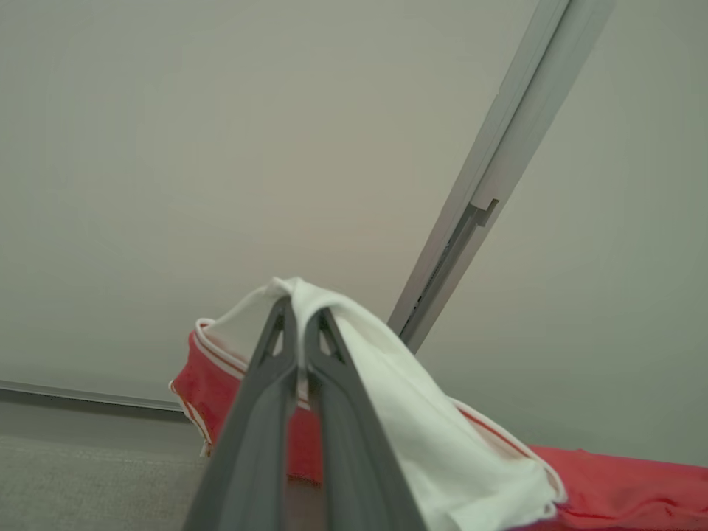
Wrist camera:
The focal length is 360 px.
Q1. Tell me which of the spot at pixel 647,112 and the spot at pixel 546,254 sits nearer to the lens.
A1. The spot at pixel 647,112

Q2. Tell me the distance between the camera and the spot at pixel 327,154.
A2. 34.5 centimetres

Q3. I'd like the distance from the camera to the spot at pixel 156,137.
A3. 30.5 centimetres

Q4. Find which of the spot at pixel 80,43 and the spot at pixel 100,198 lies farther from the camera.
A4. The spot at pixel 100,198

Q5. Could you estimate how far the spot at pixel 165,21 is from the camera?
A5. 26.7 centimetres

